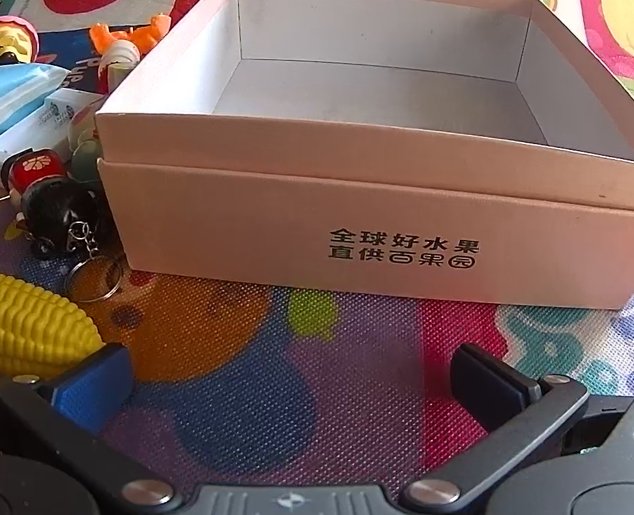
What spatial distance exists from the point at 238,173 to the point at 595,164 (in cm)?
10.6

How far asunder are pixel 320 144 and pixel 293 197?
0.087 ft

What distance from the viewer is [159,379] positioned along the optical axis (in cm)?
14.8

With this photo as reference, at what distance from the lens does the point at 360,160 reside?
124 mm

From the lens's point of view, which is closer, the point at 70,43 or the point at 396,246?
the point at 396,246

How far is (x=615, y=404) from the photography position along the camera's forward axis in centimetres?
8.1

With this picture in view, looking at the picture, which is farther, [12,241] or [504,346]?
[12,241]

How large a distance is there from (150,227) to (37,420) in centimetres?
9.9

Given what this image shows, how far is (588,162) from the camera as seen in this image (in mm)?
126

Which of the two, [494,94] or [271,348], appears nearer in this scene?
[271,348]

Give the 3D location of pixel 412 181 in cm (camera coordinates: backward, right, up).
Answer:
(-12.9, 2.6, 2.0)

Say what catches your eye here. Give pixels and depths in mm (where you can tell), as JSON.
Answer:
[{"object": "keyring", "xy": [96, 279]}, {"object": "yellow corn toy", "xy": [17, 324], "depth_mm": 128}, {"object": "box", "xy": [389, 210], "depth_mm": 145}]

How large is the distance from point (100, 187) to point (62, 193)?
0.056 ft

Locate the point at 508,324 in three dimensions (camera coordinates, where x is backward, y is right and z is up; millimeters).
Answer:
(-168, 70, -25)

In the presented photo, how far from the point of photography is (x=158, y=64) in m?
0.16

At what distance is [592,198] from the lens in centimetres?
13.6

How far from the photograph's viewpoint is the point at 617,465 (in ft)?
0.19

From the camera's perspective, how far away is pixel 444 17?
280mm
